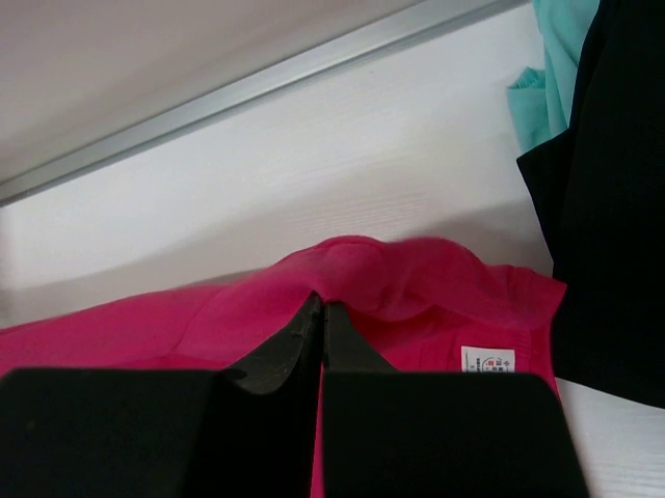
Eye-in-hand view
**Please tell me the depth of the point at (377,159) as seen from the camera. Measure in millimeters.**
~299 mm

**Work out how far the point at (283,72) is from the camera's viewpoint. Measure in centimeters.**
~35.5 cm

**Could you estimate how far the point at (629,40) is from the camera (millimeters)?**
~187 mm

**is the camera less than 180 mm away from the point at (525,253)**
Nope

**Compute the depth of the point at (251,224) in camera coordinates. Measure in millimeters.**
~349 mm

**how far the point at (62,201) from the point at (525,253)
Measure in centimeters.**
~49.7 cm

